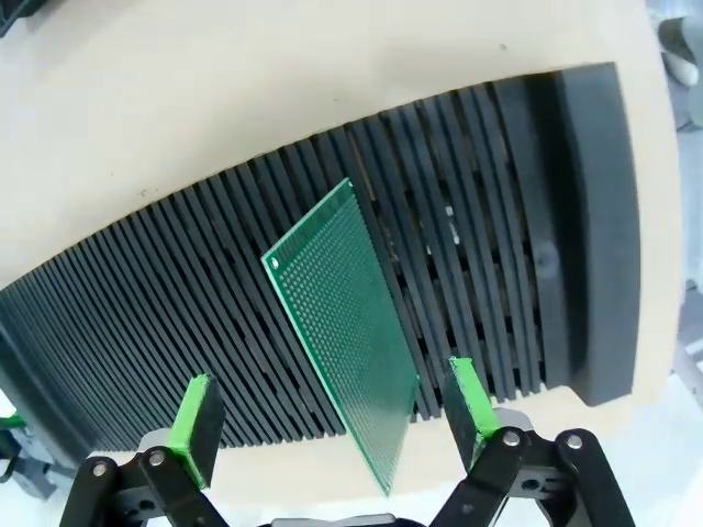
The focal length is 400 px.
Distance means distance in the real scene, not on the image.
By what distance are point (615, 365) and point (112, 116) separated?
1.014 ft

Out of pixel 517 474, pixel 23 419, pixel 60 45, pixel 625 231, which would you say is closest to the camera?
pixel 517 474

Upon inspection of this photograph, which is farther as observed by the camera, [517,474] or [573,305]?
[573,305]

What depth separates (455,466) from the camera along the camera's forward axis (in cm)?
28.3

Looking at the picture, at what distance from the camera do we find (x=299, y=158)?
0.172 m

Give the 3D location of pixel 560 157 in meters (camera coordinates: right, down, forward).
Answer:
(0.086, -0.048, 0.145)

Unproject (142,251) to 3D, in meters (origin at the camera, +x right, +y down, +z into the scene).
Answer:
(-0.117, -0.012, 0.200)

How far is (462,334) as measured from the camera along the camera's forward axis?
201mm

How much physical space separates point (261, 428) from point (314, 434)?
0.036 m

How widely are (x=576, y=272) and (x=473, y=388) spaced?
9.0 cm

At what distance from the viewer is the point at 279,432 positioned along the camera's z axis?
25.1 centimetres

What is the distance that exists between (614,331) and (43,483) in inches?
106.82

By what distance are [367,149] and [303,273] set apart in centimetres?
7.0

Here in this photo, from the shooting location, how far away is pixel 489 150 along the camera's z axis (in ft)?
0.533

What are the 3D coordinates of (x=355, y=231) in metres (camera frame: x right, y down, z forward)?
(0.001, -0.018, 0.170)

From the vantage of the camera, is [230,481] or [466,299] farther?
[230,481]

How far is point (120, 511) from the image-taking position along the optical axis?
81 millimetres

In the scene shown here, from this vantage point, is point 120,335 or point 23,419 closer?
point 120,335

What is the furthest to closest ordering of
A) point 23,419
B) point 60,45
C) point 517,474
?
point 23,419, point 60,45, point 517,474

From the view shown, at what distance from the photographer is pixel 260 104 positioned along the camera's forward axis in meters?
0.182

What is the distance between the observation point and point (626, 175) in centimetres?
13.5

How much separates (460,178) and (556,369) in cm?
12.4

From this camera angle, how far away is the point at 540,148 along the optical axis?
15.4 cm
